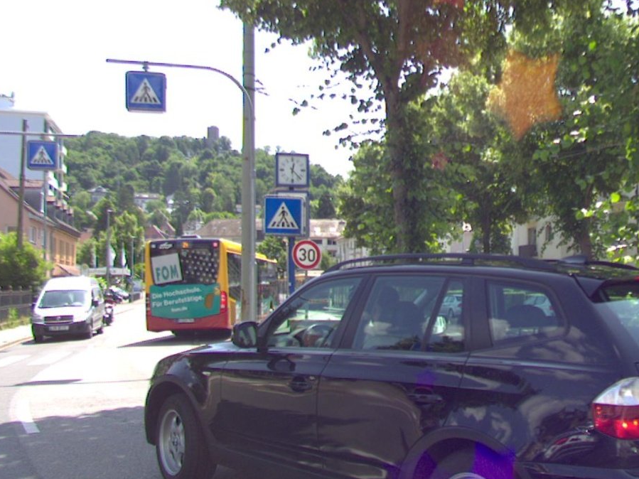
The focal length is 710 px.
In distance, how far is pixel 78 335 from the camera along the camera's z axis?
25.9 meters

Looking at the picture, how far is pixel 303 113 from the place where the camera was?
11.4 meters

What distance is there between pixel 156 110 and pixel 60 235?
59621mm

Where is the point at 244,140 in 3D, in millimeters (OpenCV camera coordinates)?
(-1651, -2220, 16886)

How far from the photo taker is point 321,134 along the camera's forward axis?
38.0ft

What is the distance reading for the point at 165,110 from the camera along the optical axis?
16.1m

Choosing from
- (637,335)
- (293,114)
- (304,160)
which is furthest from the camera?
(304,160)

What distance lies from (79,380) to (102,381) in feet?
2.87

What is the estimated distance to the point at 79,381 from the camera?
1309 centimetres

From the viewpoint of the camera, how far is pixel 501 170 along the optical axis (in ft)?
93.3

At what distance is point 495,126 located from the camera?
2697cm

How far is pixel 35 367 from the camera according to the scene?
55.4 ft

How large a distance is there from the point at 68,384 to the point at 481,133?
18.6 metres

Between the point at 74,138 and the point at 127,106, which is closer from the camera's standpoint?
the point at 127,106

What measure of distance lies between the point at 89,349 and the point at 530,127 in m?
17.2

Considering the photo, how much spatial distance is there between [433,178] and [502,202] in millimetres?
23502

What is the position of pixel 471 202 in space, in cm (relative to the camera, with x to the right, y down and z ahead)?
(248, -58, 1130)

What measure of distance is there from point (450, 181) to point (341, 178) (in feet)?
147

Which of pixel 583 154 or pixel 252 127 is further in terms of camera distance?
pixel 583 154

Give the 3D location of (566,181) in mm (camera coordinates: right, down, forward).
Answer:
(9541, -2185, 26331)

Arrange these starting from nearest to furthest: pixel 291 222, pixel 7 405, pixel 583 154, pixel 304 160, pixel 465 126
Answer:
pixel 7 405
pixel 291 222
pixel 304 160
pixel 583 154
pixel 465 126

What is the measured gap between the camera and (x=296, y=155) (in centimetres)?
2132

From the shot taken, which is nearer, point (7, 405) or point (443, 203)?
point (7, 405)
